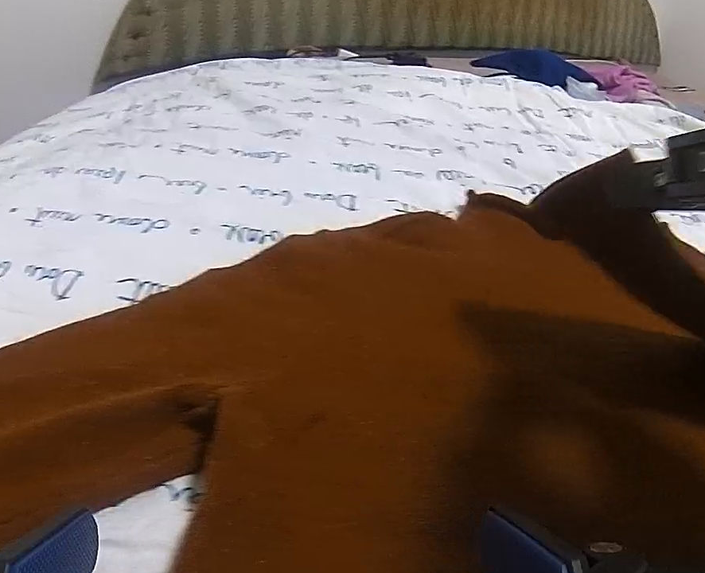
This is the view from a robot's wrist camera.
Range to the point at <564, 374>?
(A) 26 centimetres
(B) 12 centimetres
(A) 26 centimetres
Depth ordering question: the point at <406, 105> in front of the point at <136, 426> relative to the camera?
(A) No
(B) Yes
(A) No
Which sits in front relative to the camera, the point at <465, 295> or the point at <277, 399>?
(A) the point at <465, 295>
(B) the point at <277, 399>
(B) the point at <277, 399>
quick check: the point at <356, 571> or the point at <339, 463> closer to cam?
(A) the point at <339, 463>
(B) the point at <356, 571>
(B) the point at <356, 571>
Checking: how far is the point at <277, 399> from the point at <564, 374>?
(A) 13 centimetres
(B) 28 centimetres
(A) 13 centimetres
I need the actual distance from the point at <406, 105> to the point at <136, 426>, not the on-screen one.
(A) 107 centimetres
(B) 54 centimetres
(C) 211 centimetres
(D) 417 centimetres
(B) 54 centimetres
